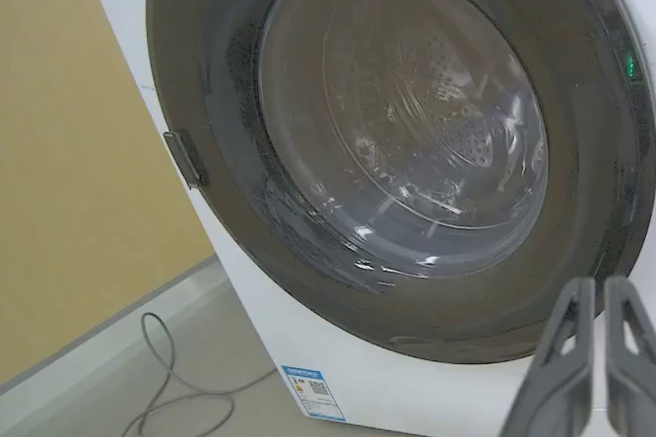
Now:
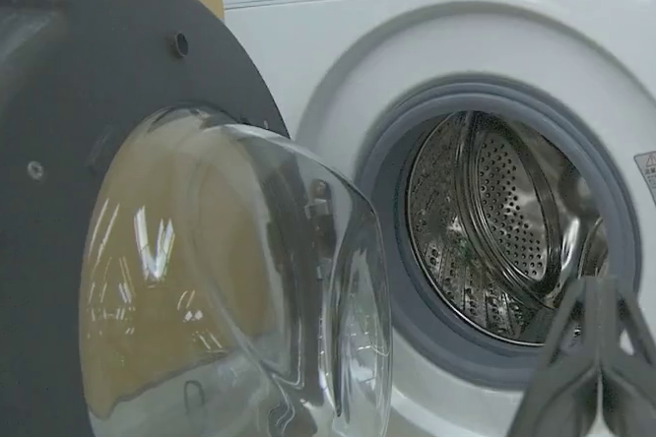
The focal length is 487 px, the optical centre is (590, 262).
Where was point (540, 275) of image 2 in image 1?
[488, 161]
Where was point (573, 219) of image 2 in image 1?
[514, 98]
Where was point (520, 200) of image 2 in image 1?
[454, 81]
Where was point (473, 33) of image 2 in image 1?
out of view
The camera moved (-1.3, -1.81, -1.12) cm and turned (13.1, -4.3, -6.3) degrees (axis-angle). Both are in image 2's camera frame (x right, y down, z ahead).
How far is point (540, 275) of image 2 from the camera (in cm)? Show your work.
In image 1: (488, 161)
Lens distortion: small
Corrected for the turn = (488, 161) rotated by (-13.1, 4.3, 6.3) degrees = (533, 266)
Parallax in y = 266 − 275 = -9 px, too small to triangulate
Estimated depth ≈ 92.4 cm
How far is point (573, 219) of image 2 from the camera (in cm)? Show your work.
In image 1: (514, 98)
Lens distortion: small
Corrected for the turn = (514, 98) rotated by (-13.1, 4.3, 6.3) degrees = (565, 211)
Parallax in x = 565 − 573 = -8 px, too small to triangulate
Estimated depth ≈ 86.7 cm
